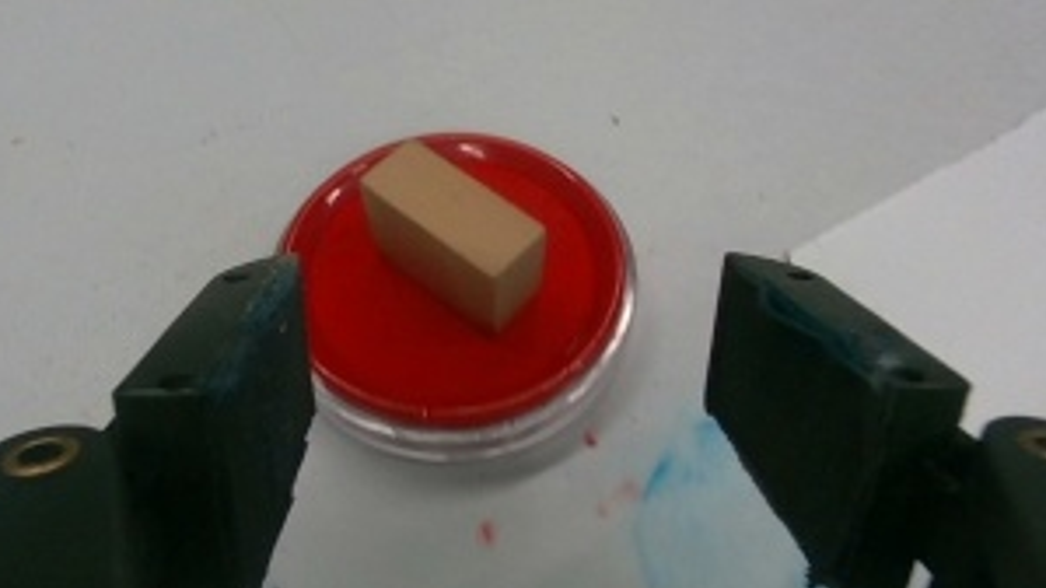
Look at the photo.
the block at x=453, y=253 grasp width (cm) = 2.4
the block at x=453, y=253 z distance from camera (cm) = 14.0
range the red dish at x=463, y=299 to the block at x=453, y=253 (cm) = 1.3
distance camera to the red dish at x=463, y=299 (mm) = 151
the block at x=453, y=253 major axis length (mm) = 40
